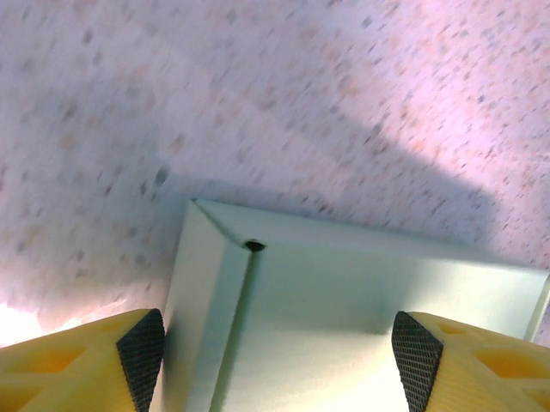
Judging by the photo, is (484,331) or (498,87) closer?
(484,331)

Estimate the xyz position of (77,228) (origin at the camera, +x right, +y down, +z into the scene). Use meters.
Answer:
(-0.058, 0.007, 0.097)

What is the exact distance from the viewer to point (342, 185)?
13.3 cm

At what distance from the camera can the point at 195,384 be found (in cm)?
7.4

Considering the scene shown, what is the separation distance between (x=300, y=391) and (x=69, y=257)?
0.076 meters

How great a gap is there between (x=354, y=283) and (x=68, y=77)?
0.093 metres

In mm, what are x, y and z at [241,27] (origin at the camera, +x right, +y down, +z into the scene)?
(-11, -55, 103)

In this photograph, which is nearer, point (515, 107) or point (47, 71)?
point (47, 71)

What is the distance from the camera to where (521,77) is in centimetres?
16.4

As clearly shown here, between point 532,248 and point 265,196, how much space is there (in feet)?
0.613

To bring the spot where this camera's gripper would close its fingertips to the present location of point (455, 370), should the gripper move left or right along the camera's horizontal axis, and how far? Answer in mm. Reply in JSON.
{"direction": "right", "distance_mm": 33}

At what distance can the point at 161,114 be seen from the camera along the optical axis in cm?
10.0

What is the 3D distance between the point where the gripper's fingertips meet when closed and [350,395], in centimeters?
3.1

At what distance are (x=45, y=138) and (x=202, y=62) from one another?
0.048 m

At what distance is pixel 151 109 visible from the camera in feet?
0.322

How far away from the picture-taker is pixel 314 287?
80 mm

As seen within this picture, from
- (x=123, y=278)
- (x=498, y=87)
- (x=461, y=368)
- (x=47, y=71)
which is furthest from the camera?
(x=498, y=87)

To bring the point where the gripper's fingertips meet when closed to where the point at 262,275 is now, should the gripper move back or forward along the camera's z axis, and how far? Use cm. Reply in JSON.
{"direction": "back", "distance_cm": 2.0}

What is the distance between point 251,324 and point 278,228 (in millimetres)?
26

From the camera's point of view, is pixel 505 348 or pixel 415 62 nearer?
pixel 505 348

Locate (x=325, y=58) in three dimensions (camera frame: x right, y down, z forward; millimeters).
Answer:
(18, -52, 118)

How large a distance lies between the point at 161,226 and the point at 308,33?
8.1 cm

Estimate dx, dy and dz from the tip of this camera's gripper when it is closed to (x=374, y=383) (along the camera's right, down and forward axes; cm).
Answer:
(2.9, 2.0, 0.9)

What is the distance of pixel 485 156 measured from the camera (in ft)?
0.548

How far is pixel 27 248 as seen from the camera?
9.3 centimetres

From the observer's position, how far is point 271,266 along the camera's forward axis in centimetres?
7.4

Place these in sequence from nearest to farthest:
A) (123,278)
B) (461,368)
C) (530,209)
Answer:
(461,368), (123,278), (530,209)
